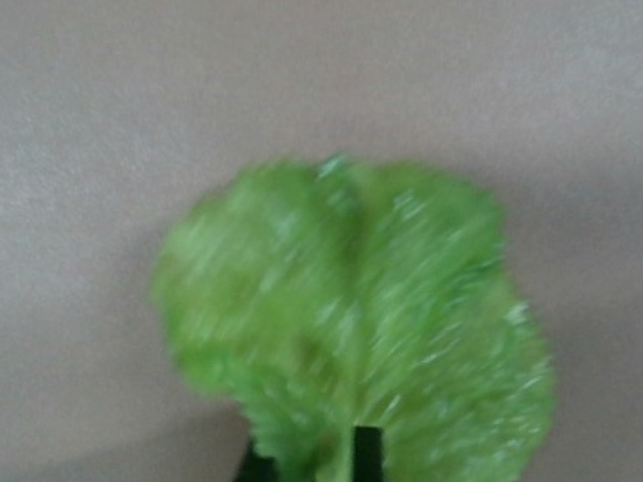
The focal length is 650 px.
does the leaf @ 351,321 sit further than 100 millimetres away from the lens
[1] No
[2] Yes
[2] Yes
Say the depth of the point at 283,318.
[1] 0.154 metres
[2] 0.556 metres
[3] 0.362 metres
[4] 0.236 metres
[1] 0.154 metres
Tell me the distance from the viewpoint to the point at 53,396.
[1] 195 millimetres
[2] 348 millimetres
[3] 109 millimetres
[1] 195 millimetres
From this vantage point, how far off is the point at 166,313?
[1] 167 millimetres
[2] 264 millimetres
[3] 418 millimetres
[1] 167 millimetres
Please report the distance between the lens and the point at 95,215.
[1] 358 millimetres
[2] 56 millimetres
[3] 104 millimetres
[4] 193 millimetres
[4] 193 millimetres
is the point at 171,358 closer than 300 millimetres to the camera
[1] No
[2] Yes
[2] Yes
